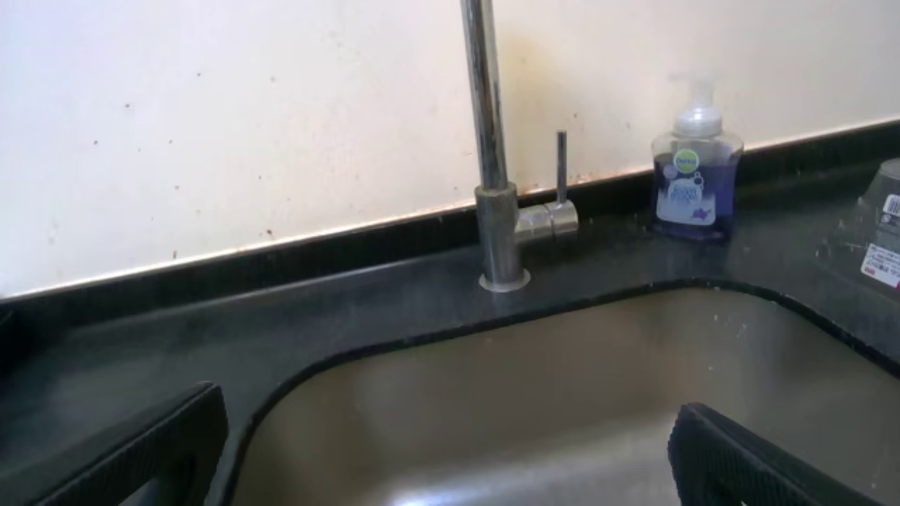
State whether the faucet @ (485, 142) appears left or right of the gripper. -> For the faucet @ (485, 142), it's right.
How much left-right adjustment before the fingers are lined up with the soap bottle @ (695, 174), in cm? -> Roughly 23 centimetres right.
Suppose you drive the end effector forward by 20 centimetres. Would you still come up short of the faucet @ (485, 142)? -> Yep
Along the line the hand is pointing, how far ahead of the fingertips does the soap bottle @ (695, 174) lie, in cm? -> Roughly 35 centimetres.
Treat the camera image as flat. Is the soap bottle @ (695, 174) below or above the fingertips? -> In the camera image, the soap bottle @ (695, 174) is above the fingertips.
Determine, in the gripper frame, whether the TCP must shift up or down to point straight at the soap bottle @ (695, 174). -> Shift down.
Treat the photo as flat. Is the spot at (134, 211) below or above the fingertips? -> In the photo, the spot at (134, 211) is above the fingertips.
